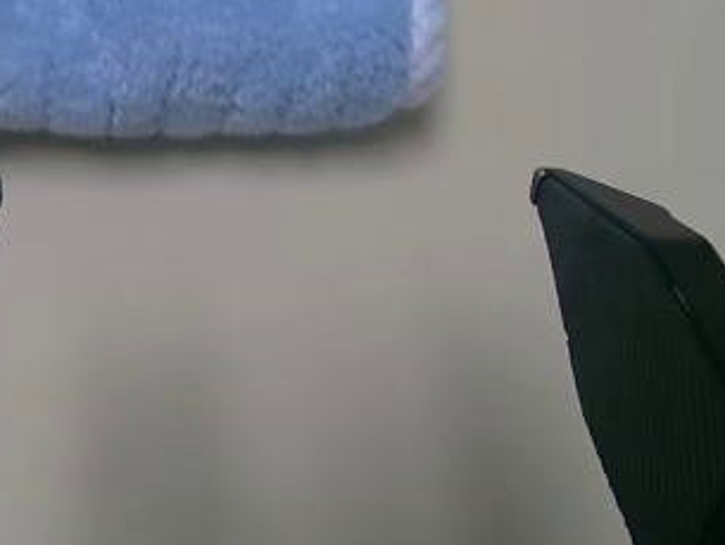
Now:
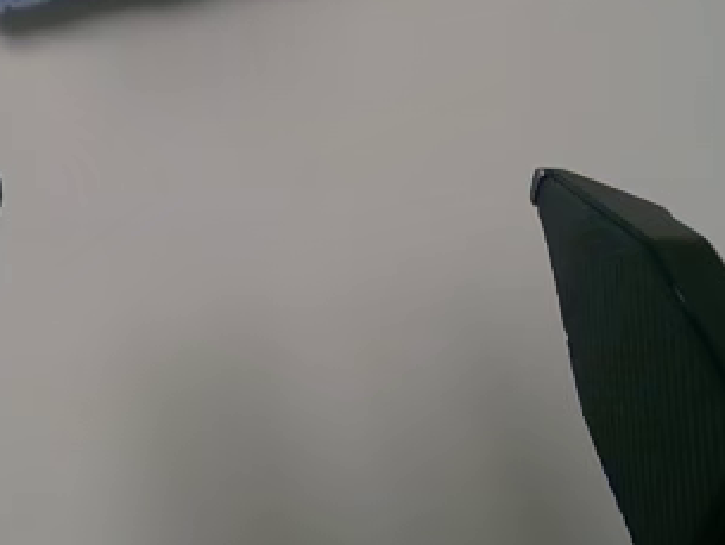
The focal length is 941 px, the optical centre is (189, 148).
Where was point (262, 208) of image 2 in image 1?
[158, 412]
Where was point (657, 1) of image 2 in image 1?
hidden
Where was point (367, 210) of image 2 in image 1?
[274, 440]
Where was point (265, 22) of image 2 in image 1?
[208, 202]
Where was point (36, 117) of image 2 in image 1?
out of view
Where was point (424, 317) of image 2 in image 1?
out of view
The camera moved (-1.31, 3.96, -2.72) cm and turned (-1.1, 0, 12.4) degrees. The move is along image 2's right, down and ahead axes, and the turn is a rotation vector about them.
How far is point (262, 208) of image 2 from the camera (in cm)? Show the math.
Match in image 1: (158, 412)
Lens distortion: small
With the camera's turn undone = (158, 412) rotated by (1.1, 0, -12.4) degrees = (213, 393)
Parallax in y = 393 - 208 = 185 px
Pixels from centre = 393 - 148 = 245 px
Depth = (focal length × move down - pixels from centre × move ahead) / parallax = (941 × 3.96 - 245 × (-2.72)) / 185 = (3726.36 - (-666.4)) / 185 = 4392.76 / 185 = 23.7 cm
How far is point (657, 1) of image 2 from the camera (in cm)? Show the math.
Match in image 1: hidden, so can't triangulate
Estimated depth ≈ 24.1 cm
